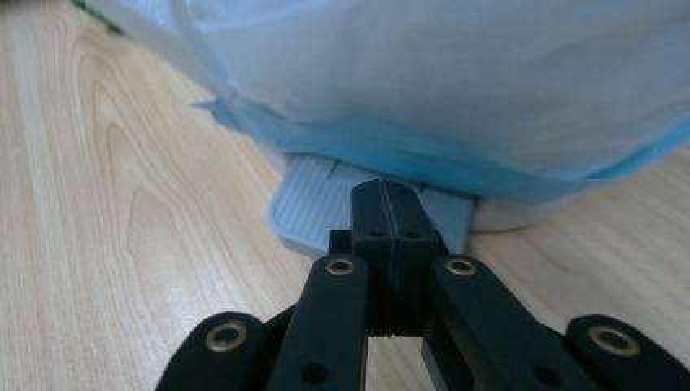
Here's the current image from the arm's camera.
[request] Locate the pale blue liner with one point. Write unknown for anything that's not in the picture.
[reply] (456, 80)
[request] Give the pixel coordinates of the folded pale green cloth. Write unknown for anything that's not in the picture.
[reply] unknown
